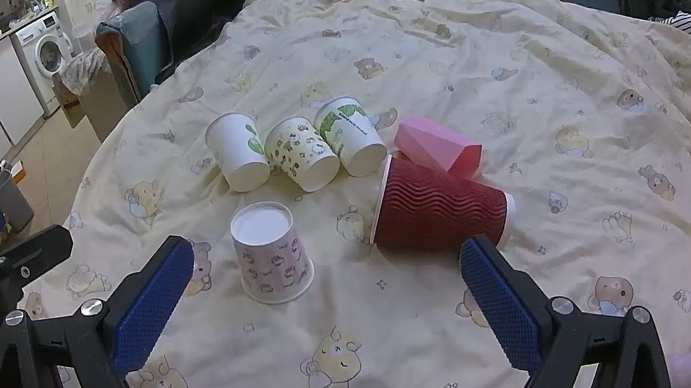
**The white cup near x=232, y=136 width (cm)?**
~5.8 centimeters.

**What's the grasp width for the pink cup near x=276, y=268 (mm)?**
~57 millimeters.

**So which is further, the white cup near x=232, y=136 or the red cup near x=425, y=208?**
The white cup.

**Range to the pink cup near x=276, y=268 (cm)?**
~25.0 centimeters.

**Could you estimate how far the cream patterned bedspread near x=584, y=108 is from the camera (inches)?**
~16.3 inches.

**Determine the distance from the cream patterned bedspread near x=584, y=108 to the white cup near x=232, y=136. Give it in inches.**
~21.5 inches.

